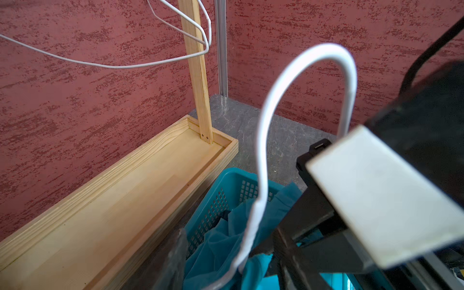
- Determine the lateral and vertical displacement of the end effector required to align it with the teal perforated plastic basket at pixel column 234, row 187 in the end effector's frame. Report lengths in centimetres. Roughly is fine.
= right: 1, down: 17
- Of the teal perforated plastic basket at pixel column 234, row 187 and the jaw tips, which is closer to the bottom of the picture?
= The jaw tips.
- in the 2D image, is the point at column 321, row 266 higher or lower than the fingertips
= Lower.
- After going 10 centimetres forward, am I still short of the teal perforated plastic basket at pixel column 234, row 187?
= Yes.
